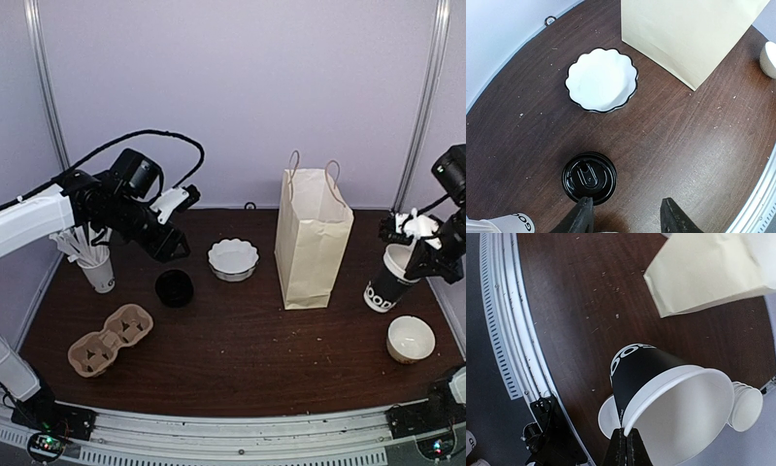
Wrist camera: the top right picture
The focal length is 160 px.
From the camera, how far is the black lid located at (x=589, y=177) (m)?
0.260 meters.

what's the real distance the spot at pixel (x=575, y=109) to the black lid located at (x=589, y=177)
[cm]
14.2 centimeters.

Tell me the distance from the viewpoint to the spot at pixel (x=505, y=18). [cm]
28.8 centimeters.

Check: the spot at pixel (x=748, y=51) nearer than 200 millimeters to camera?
Nope.

